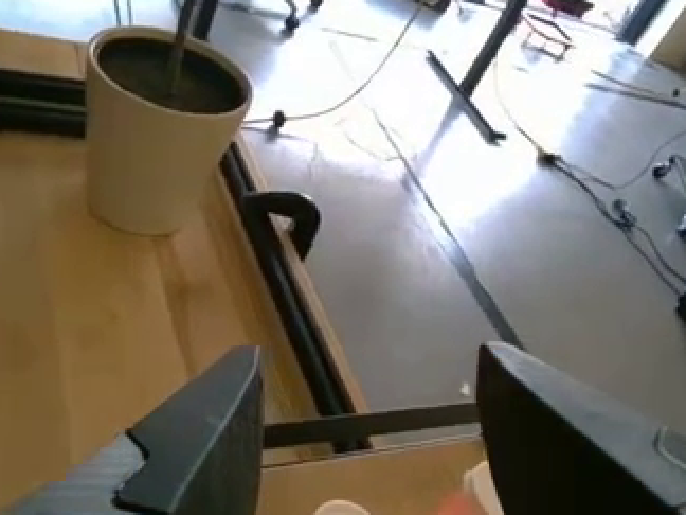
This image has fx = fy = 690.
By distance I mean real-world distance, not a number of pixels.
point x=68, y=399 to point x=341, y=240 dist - 1807 mm
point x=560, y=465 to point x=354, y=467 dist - 266 mm
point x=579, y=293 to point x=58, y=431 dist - 2411 mm
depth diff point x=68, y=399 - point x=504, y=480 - 363 mm
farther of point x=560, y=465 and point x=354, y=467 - Point x=354, y=467
